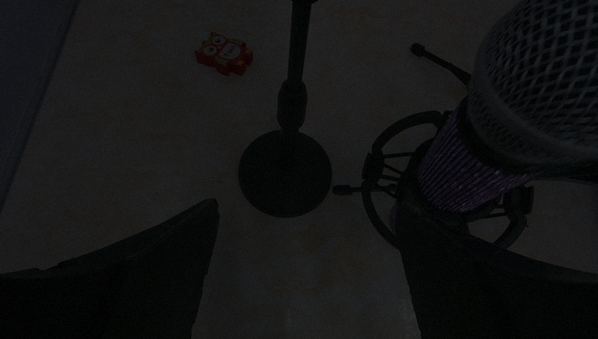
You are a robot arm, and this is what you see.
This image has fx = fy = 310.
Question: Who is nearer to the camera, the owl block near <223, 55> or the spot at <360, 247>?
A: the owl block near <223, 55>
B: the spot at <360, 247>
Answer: B

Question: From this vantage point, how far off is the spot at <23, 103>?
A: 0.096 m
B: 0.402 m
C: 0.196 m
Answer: B

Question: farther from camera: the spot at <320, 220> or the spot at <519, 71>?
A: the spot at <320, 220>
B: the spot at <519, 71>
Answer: A

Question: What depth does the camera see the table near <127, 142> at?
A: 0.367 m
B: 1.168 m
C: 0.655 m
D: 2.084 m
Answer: A

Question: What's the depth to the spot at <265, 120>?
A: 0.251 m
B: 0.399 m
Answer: B

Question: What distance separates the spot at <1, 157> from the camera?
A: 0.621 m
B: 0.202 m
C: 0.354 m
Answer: C

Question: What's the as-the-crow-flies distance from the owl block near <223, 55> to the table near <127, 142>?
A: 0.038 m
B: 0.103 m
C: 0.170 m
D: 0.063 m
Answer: C

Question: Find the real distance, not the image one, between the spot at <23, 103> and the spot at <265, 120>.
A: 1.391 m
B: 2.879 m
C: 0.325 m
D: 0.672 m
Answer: C

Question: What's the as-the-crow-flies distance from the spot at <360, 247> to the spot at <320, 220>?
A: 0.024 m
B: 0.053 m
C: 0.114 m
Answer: B

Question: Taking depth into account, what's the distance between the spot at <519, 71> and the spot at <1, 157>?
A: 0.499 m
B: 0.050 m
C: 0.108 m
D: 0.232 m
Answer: A

